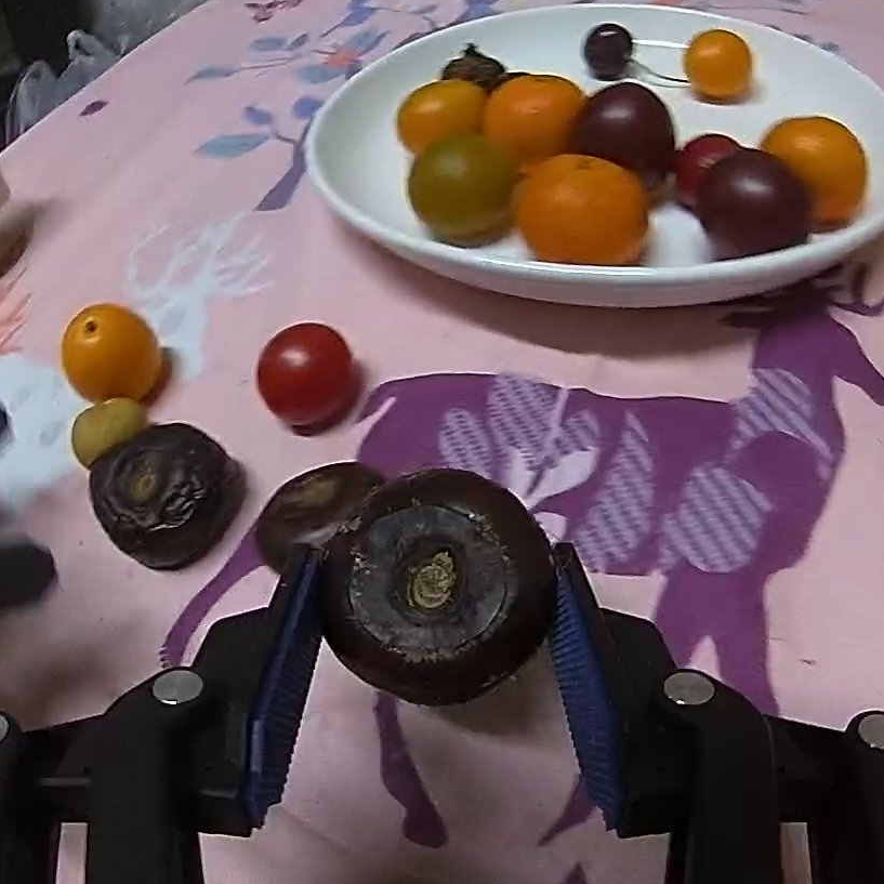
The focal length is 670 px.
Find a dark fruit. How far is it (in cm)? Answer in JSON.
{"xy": [434, 596], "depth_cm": 10.9}
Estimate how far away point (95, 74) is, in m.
1.073
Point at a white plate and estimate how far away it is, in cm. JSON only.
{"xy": [356, 153], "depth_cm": 27.7}
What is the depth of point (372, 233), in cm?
20.5
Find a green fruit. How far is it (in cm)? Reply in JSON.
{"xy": [104, 425], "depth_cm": 19.6}
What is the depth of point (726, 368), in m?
0.187
